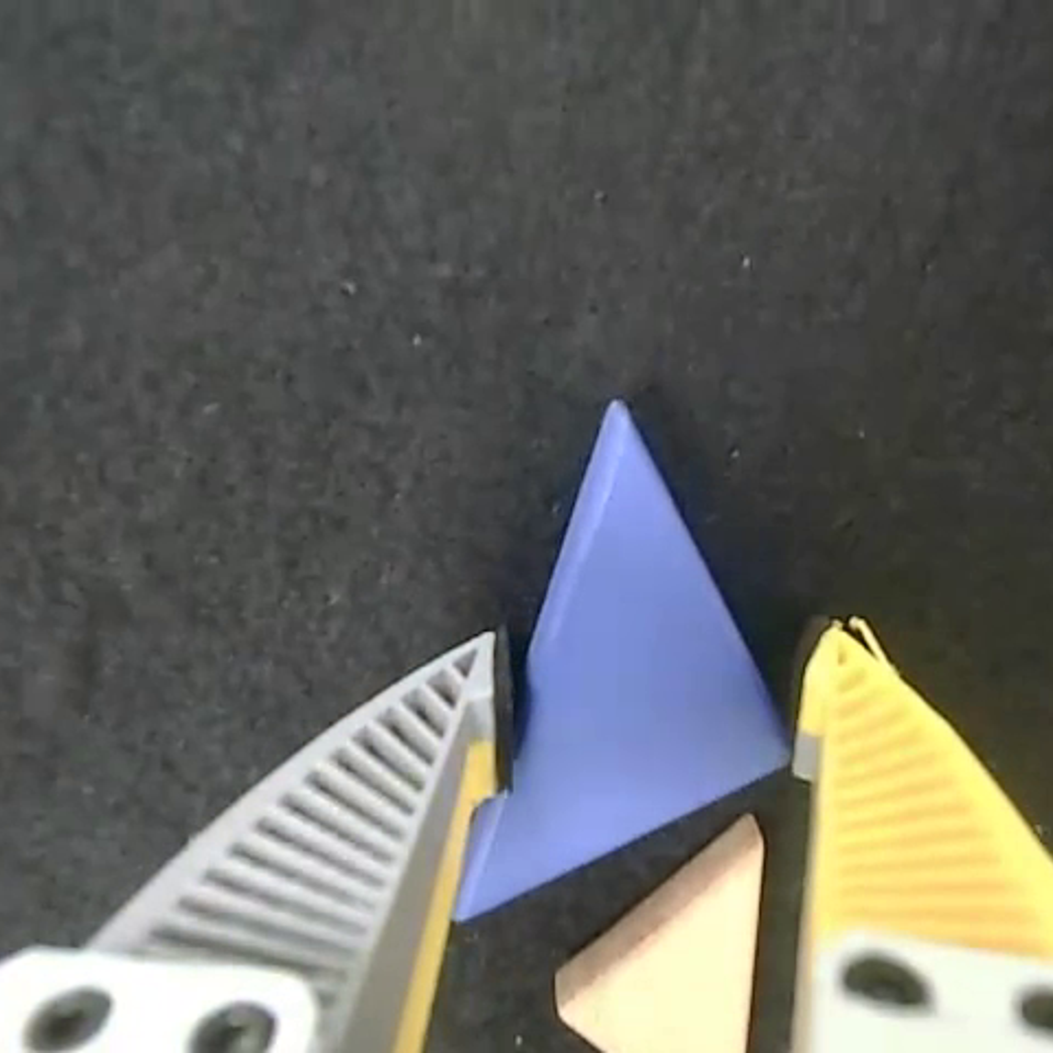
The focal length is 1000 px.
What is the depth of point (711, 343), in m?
0.101
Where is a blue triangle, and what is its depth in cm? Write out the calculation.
Location: (654, 718)
Endpoints: (528, 657), (785, 740)
Size in pixels = sqrt((785 - 528)^2 + (740 - 657)^2) = 270 px
True size: about 3.1 cm
Depth = focal length * true size / size in pixels = 1000 * 3.1 / 270 = 11.5 cm
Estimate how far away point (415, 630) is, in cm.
11.1
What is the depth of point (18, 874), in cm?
11.9
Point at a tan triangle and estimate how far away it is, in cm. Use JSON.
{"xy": [663, 981], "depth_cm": 12.5}
